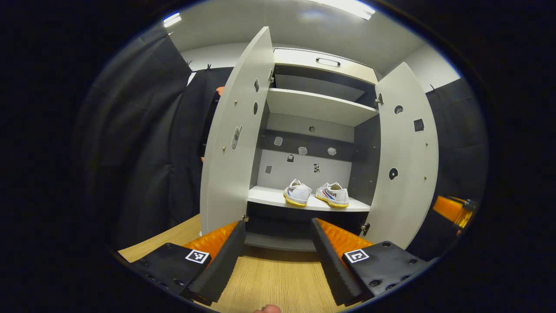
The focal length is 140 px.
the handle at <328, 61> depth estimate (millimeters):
441
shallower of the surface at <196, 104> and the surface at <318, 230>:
surface at <318, 230>
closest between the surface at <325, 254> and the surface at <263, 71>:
surface at <325, 254>
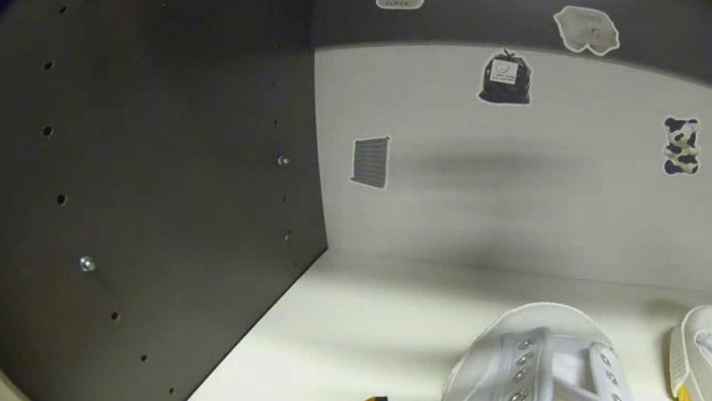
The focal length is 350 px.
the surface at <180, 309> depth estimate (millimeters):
166
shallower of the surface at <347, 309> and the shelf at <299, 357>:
shelf at <299, 357>
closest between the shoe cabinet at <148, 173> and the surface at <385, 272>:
shoe cabinet at <148, 173>
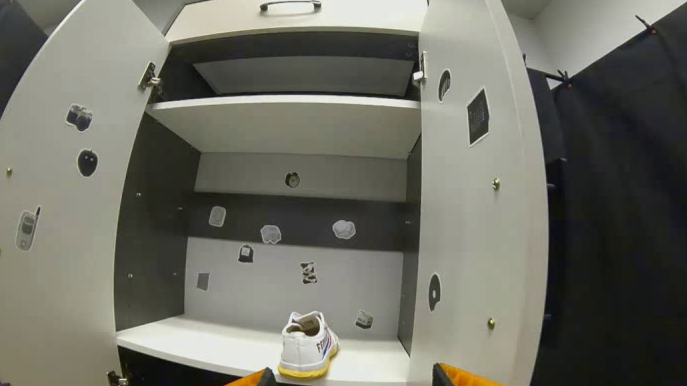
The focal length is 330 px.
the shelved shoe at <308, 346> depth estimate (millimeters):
373
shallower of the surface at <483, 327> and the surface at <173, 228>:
surface at <483, 327>
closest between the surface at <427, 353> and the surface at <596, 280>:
surface at <427, 353>
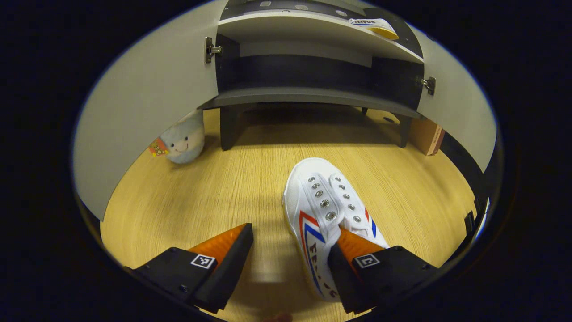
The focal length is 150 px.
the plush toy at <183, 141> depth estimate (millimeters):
208
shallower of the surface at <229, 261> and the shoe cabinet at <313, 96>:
surface at <229, 261>
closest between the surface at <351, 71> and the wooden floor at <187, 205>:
wooden floor at <187, 205>
